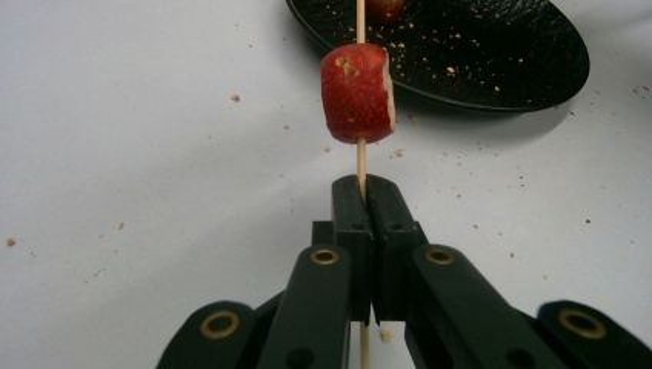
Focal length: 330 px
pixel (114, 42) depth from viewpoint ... 18.6 centimeters
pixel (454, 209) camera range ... 15.7 centimeters
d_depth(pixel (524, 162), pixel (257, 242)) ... 5.1 centimeters
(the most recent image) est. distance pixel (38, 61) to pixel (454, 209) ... 21.9 centimeters
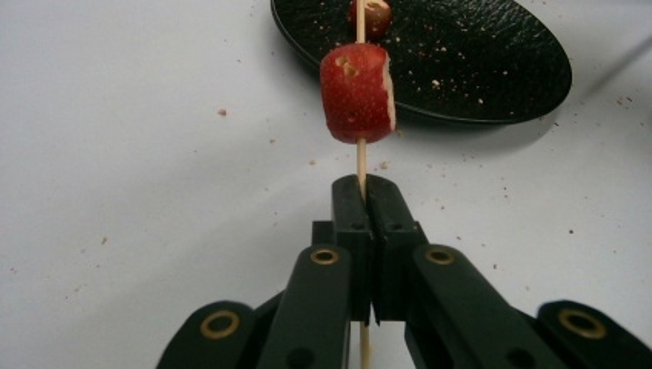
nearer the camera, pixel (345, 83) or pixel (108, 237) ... pixel (345, 83)
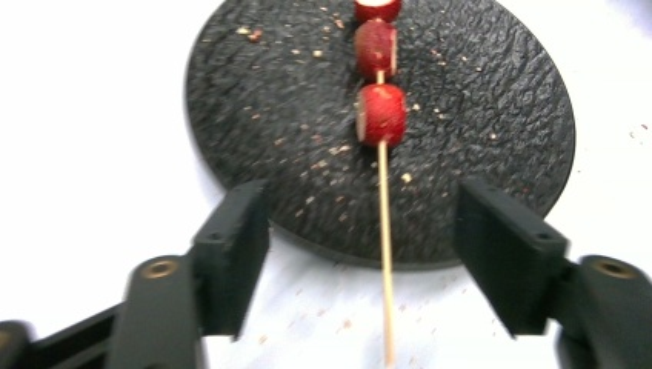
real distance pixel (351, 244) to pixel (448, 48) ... 14.8 centimeters
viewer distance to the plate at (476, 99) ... 19.4 centimeters
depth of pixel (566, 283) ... 6.8 centimeters
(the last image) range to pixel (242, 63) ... 18.2 centimeters
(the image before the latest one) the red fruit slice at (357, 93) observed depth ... 8.7 centimeters
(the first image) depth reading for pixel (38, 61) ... 16.8 centimeters
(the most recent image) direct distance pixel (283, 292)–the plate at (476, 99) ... 15.2 centimeters
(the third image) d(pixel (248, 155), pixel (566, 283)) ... 12.8 centimeters
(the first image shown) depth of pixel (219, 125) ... 16.3 centimeters
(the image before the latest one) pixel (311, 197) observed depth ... 15.5 centimeters
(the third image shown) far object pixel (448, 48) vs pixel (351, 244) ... pixel (448, 48)
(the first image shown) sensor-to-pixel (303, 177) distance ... 15.4 centimeters
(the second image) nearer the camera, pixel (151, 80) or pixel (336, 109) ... pixel (336, 109)
